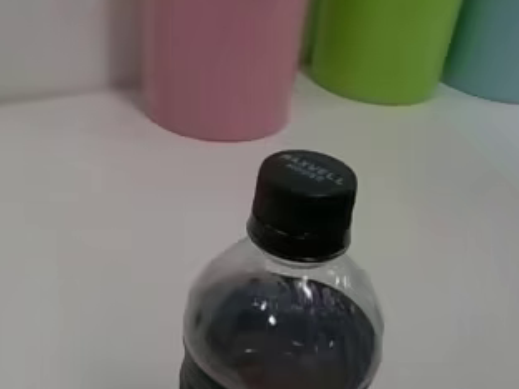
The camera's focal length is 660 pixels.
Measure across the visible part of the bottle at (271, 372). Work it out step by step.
Real size ~ 6.5 cm
Edges: (181, 366), (372, 380)
Apparent size = sqrt((372 - 181)**2 + (380 - 366)**2) = 192 px
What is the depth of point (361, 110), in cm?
72.1
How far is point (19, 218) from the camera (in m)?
0.49
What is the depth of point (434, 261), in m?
0.47
